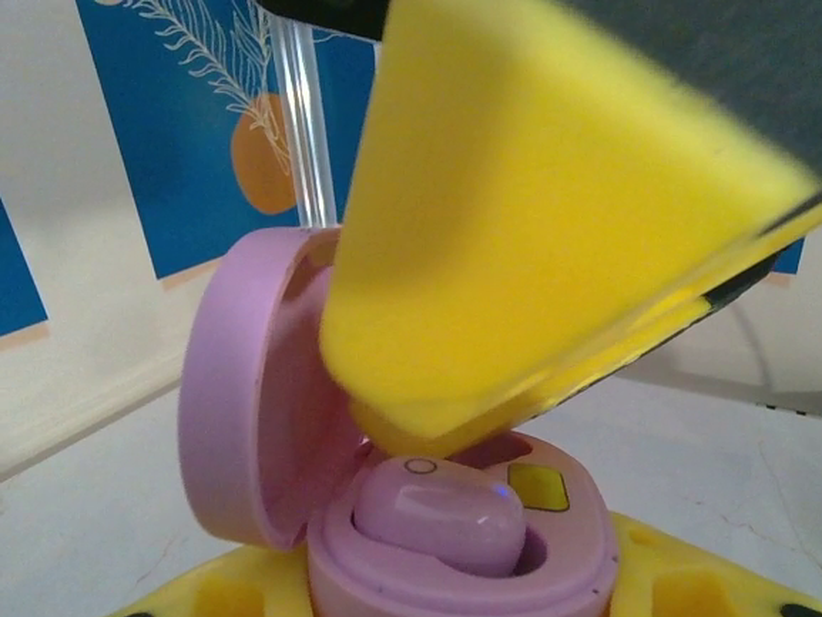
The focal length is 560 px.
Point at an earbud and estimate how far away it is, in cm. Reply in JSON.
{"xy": [435, 520], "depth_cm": 6.3}
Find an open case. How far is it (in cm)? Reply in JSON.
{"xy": [456, 590], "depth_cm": 5.6}
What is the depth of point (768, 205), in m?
0.04
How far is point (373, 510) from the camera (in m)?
0.07
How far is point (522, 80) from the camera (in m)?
0.04
